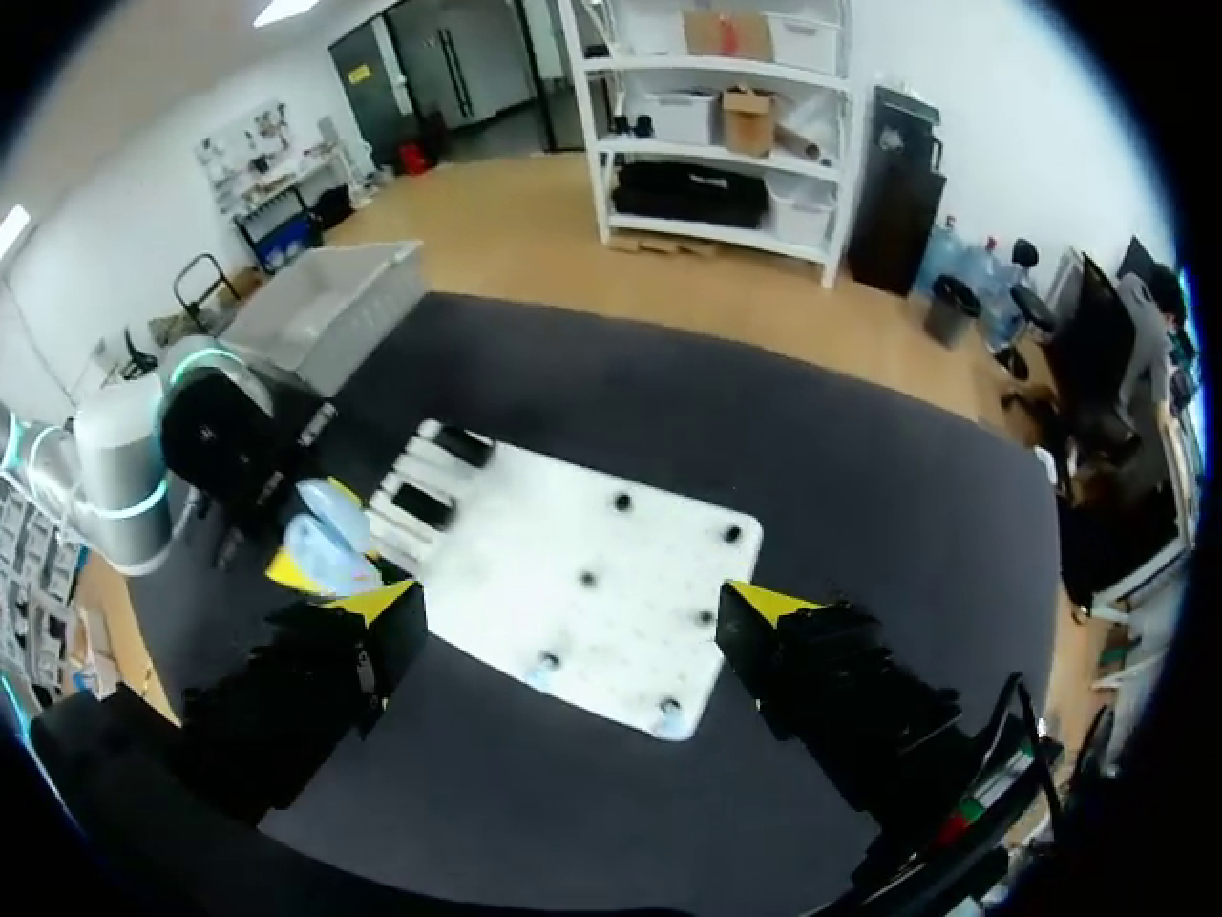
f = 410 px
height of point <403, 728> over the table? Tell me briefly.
It's 0 millimeters up.

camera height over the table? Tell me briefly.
The camera is at 267 millimeters.

